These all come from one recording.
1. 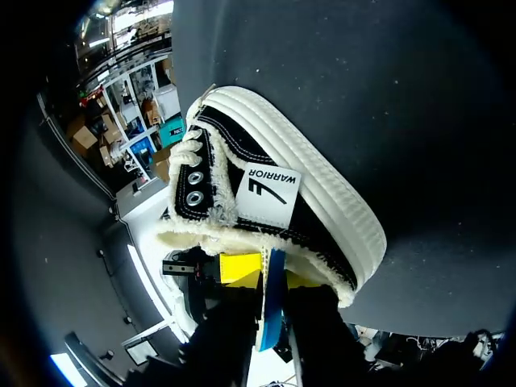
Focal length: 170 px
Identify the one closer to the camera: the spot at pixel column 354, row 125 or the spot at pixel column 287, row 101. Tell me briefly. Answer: the spot at pixel column 354, row 125
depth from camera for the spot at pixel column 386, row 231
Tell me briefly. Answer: About 3.7 inches from the camera.
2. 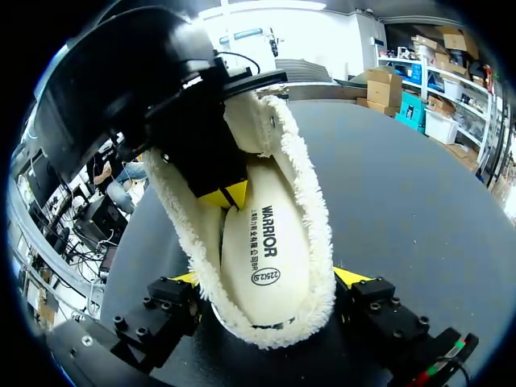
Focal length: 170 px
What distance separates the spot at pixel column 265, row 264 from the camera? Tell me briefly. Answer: 3.7 inches from the camera.
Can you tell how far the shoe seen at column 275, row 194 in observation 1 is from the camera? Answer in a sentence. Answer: I'd say 3.8 inches.
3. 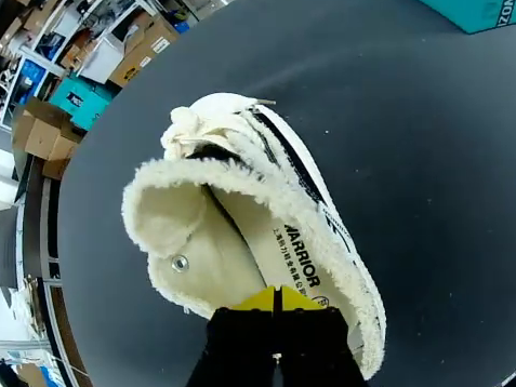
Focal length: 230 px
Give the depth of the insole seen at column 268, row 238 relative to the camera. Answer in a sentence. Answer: It's roughly 6.5 inches from the lens.
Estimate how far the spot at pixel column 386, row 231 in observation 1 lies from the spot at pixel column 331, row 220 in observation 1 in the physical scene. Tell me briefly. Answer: Looks like 1.7 inches.
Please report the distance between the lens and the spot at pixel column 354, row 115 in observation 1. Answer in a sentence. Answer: It's 2.9 inches away.
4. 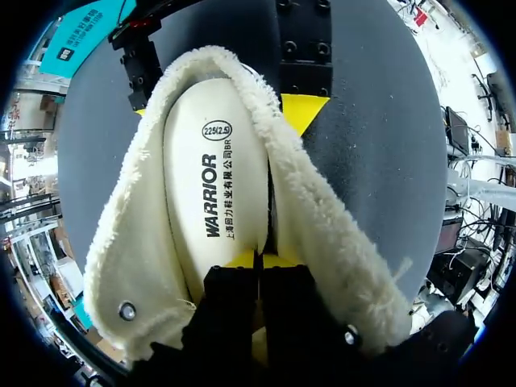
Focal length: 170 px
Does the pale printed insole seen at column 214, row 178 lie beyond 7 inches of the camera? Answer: no
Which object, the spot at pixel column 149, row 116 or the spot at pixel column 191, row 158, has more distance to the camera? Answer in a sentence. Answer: The more distant is the spot at pixel column 191, row 158.
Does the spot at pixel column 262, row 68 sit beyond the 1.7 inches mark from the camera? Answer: yes
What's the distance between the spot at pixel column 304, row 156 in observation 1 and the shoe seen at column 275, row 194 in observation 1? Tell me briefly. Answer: Straight line: 1.4 inches.
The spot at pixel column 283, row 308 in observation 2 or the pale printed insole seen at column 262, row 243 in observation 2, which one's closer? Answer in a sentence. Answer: The closer one is the spot at pixel column 283, row 308 in observation 2.
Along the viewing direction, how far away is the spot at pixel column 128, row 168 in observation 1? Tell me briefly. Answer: Maybe 93.0 inches.
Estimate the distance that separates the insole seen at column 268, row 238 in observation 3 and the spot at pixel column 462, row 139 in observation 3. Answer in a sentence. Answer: It comes to 7.4 inches.
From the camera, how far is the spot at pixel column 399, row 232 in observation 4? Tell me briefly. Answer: 3.8 inches or so.
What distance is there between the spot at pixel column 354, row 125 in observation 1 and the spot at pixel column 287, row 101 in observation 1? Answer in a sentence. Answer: I get 2.1 inches.
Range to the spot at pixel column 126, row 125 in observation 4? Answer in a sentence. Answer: I'd say 4.8 inches.
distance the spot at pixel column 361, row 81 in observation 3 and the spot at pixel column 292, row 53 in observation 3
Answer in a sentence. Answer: The distance is about 3.7 inches.
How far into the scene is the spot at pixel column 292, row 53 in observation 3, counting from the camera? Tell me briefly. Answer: Close to 9.1 inches.
